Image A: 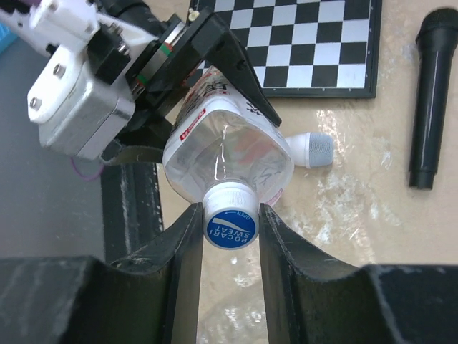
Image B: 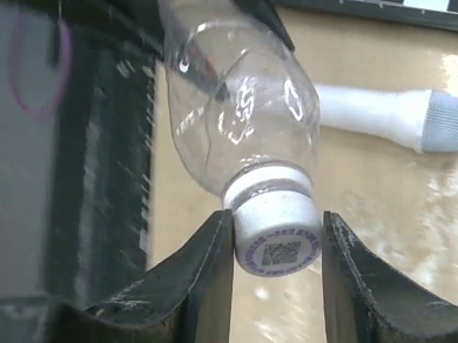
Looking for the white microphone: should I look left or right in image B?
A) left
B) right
B)
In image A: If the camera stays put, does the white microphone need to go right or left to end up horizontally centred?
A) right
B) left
B)
